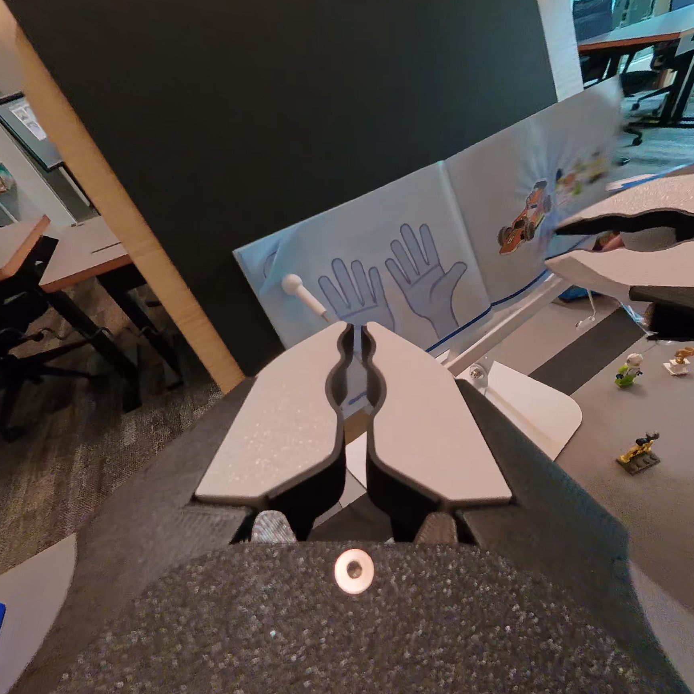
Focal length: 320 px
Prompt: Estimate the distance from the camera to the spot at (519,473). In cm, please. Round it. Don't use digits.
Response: seven centimetres

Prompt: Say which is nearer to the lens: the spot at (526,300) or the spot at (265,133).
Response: the spot at (265,133)

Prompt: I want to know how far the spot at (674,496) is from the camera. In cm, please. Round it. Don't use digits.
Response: twenty-six centimetres

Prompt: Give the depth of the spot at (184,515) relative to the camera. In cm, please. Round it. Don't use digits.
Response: six centimetres

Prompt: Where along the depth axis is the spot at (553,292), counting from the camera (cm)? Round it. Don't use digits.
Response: twenty-three centimetres

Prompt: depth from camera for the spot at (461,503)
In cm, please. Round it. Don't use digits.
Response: six centimetres

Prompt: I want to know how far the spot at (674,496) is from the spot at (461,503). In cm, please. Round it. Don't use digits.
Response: thirty-four centimetres

